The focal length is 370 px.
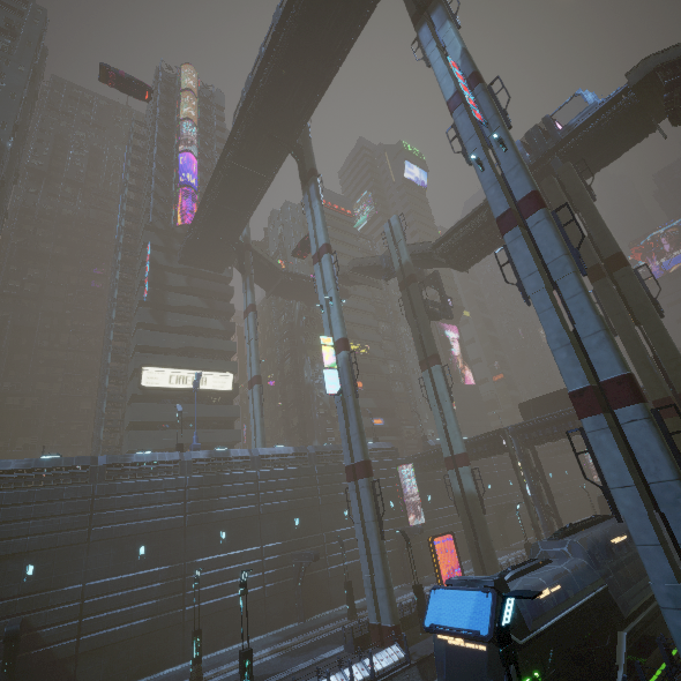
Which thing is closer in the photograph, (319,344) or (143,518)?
(143,518)

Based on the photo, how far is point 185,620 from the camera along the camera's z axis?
25.3m

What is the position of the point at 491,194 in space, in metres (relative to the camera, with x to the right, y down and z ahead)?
(7.59, -7.34, 18.64)

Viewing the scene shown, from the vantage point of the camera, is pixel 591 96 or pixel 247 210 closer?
pixel 591 96

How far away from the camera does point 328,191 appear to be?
75.7 metres

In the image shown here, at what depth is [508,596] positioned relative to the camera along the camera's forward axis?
6.16m

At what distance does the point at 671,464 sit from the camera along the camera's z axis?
1178 centimetres

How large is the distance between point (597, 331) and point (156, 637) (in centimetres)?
3144

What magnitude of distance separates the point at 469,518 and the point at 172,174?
5825cm

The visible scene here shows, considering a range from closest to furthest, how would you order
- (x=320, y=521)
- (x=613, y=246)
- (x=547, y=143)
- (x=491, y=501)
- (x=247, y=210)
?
(x=613, y=246)
(x=547, y=143)
(x=320, y=521)
(x=247, y=210)
(x=491, y=501)

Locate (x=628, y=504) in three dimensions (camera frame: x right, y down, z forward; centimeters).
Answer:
(992, 568, 1245)

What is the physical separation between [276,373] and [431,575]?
37.6m

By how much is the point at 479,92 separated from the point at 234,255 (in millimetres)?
39028

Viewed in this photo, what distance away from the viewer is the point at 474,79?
20.4 meters

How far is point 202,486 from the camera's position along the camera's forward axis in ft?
97.8

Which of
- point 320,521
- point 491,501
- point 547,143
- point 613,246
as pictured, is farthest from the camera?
point 491,501

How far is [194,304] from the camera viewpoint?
4951 centimetres

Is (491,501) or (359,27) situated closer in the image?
(359,27)

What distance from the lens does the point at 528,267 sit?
16.5 m

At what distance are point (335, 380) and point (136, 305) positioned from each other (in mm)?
32943

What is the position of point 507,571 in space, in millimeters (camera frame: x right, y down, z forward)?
(5950, 8265, 12917)

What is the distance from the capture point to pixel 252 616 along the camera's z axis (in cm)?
2776

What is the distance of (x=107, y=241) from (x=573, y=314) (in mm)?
83350
